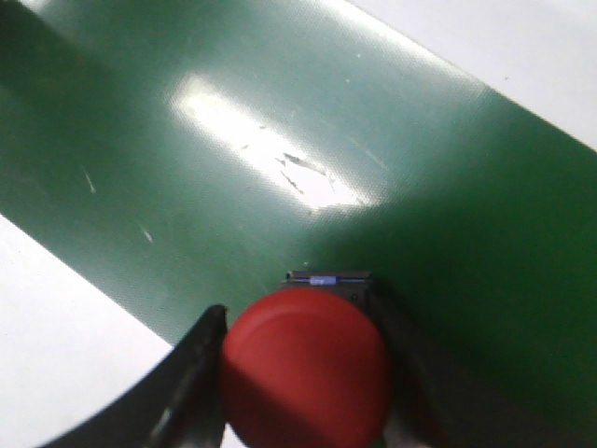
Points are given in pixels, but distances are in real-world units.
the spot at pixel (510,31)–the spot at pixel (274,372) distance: 22.4 centimetres
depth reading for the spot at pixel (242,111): 18.3 centimetres
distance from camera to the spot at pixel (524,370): 16.4 centimetres
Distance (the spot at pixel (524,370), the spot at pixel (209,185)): 13.5 centimetres
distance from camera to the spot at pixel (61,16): 19.8 centimetres
